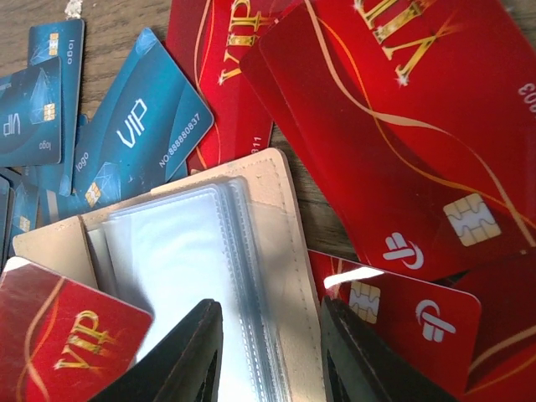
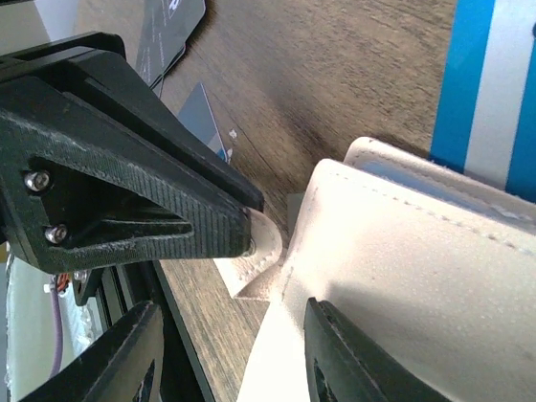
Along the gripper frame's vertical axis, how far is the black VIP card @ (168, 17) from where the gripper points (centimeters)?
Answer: up by 7.0
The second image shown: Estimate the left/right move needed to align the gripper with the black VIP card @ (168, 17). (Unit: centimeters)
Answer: left by 4.1
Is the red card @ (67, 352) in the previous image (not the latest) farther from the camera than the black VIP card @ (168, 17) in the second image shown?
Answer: no
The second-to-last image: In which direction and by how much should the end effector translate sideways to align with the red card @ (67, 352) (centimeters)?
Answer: left by 7.0
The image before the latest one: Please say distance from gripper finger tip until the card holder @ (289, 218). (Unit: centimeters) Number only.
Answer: 3.0
